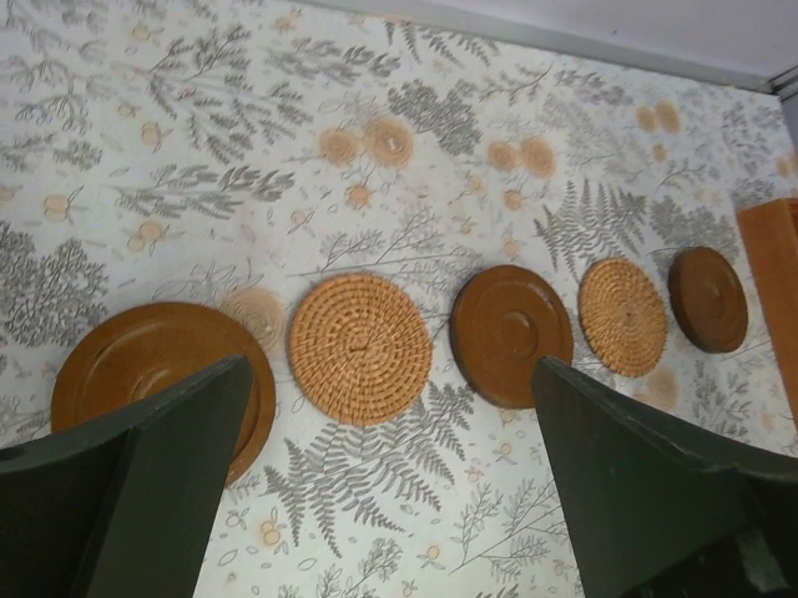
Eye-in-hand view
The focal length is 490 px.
Prompt: fingertips to the dark coaster near (508, 320) under 0.44 metres? Yes or no?
Response: Yes.

Prompt: Is the woven coaster near (362, 348) to the gripper's left or to its right?
Response: Left, I think.

Prompt: What's the along-axis gap between the gripper tips and the woven coaster near (362, 348)?
Response: 0.099 metres or so.

